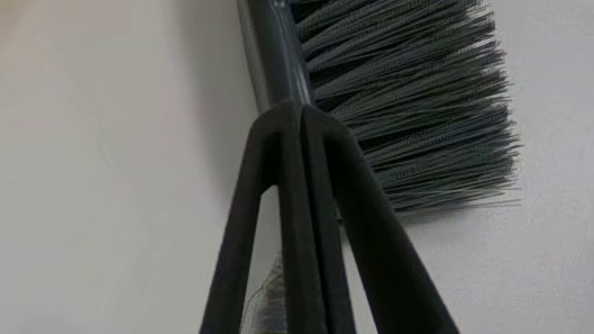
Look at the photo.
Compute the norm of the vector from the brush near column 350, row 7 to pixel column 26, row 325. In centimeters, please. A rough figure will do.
14 cm.
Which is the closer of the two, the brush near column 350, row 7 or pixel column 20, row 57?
The brush near column 350, row 7.
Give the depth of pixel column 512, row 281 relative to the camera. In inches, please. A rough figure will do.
9 in.
